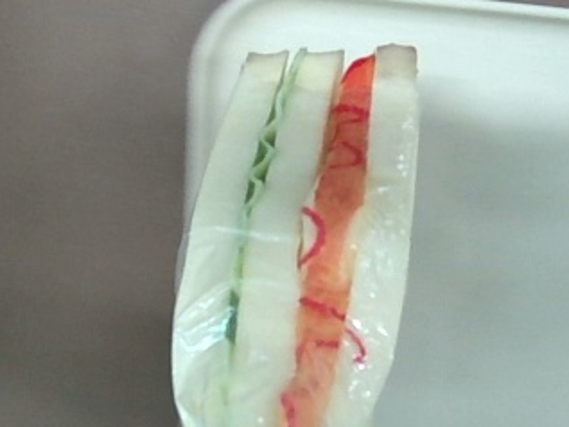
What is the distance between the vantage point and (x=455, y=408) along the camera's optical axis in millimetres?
283

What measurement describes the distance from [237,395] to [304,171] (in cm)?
5.0

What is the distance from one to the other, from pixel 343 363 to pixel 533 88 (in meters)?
0.158

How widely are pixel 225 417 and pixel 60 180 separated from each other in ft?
0.576

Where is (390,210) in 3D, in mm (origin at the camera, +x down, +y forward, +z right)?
(0, 141, 22)

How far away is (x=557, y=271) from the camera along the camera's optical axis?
261 mm

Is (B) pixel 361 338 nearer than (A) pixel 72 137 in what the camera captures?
Yes

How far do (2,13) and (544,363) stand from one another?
0.805ft

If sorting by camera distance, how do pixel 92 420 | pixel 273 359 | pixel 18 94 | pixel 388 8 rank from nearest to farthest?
pixel 273 359 < pixel 388 8 < pixel 18 94 < pixel 92 420

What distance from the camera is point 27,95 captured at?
0.267 metres

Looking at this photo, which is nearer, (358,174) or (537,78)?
(358,174)

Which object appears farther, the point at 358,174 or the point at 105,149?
the point at 105,149

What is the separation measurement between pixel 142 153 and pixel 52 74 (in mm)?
43

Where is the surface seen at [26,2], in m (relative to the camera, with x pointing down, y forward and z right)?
(-0.075, 0.257, -0.092)

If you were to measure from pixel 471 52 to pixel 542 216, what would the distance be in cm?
6.7

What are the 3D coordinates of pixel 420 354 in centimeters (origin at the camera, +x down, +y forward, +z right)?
(5.7, 27.8, 5.5)

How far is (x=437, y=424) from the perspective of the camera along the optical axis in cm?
28.6

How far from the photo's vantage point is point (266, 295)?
13.3cm

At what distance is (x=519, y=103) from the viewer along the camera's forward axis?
246 mm

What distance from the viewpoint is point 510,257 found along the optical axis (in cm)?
26.2

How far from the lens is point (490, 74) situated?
0.801ft

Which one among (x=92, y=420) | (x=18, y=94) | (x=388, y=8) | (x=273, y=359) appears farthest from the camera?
(x=92, y=420)

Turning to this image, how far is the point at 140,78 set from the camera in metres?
0.261
